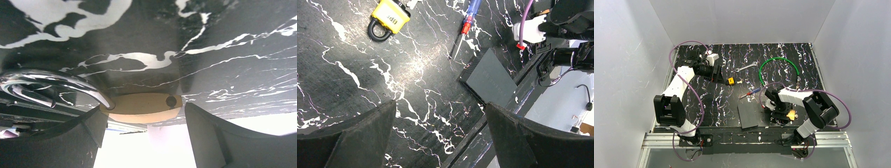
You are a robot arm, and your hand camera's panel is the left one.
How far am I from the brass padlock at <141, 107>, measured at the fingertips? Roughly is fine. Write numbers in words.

three centimetres

